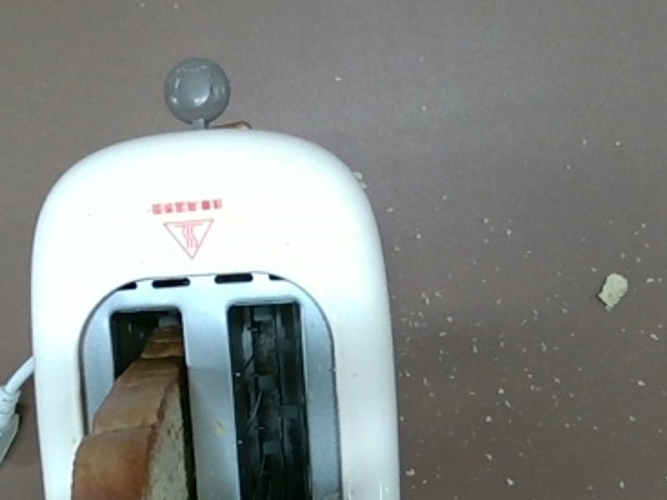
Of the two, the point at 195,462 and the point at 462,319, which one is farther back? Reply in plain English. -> Farther: the point at 462,319
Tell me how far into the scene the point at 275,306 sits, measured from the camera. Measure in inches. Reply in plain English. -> Depth: 9.9 inches.
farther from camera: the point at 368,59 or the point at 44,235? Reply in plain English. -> The point at 368,59 is further.
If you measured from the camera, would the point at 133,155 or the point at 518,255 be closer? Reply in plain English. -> The point at 133,155, by the look of it.
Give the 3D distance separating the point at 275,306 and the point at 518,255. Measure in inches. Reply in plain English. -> I get 7.9 inches.
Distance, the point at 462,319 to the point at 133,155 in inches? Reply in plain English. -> Estimated: 9.0 inches.
